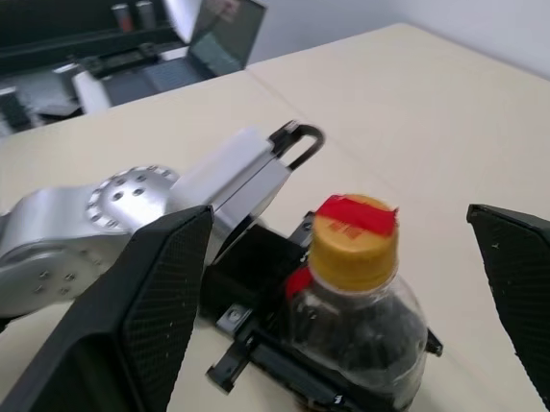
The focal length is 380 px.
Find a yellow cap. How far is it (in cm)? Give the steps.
Position in the image: (351, 257)
Edges: (310, 249), (396, 261)
Span in pixels = sqrt((396 - 310)^2 + (261 - 249)^2) = 87 px
Actual span: about 2.8 cm
Depth = focal length * actual span / span in pixels = 380 * 2.8 / 87 = 12.2 cm
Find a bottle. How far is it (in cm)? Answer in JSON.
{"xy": [358, 321], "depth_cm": 13.4}
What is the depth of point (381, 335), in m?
0.136
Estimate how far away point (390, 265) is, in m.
0.120
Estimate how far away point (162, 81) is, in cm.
88.6
